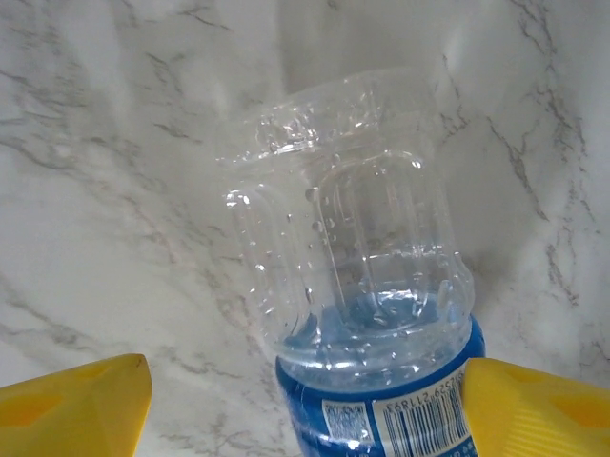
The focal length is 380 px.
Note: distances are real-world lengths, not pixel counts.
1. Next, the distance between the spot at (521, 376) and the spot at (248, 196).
Around 10cm.
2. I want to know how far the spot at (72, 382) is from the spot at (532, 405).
Around 9cm.
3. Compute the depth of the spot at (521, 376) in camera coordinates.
Around 8cm.
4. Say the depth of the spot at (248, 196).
Around 14cm.
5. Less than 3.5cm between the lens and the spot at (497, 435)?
Nope.
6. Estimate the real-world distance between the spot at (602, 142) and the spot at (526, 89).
Around 4cm.
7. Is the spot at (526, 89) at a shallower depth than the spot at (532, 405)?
Nope.
